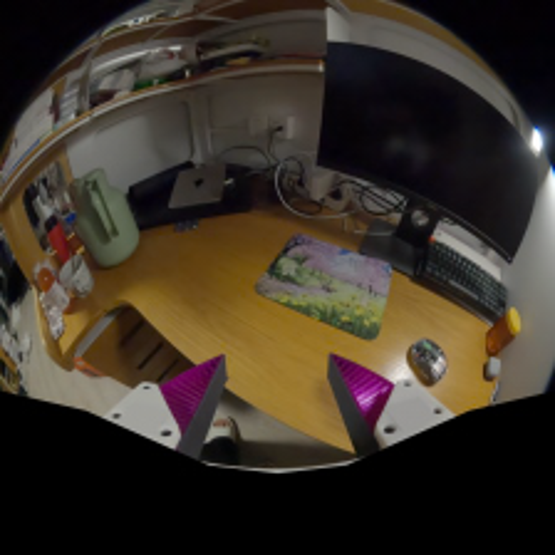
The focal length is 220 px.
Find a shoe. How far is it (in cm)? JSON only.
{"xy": [224, 432], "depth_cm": 77.5}
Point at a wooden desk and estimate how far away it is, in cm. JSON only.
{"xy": [211, 286], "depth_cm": 45.2}
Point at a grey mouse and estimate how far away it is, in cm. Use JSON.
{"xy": [427, 362], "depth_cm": 30.3}
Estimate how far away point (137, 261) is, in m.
0.500
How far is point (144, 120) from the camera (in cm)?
54.5
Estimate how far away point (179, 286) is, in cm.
45.0
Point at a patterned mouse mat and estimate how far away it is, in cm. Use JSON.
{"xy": [328, 281], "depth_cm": 46.0}
